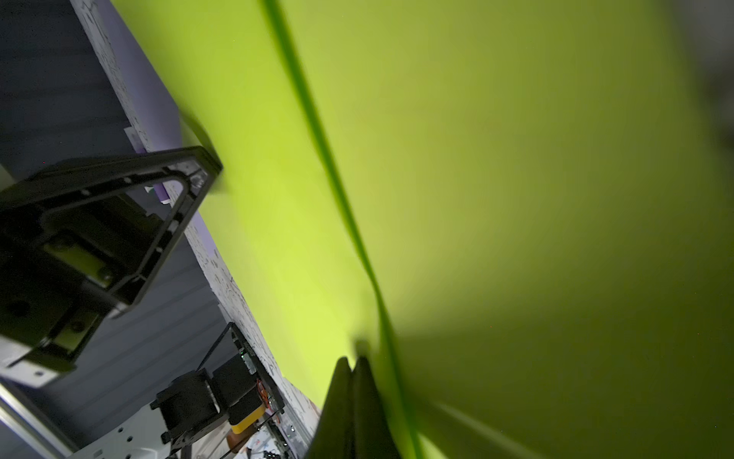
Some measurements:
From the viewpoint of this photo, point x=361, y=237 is 2.8 inches away.
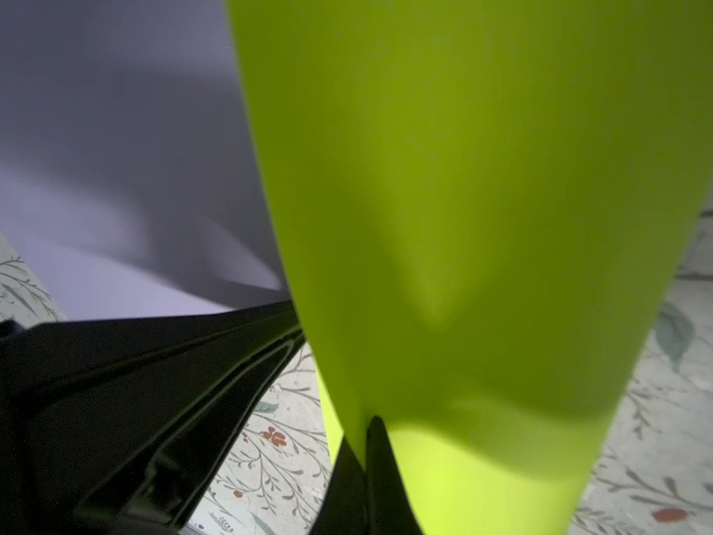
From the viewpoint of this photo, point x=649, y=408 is 3.7 inches away.
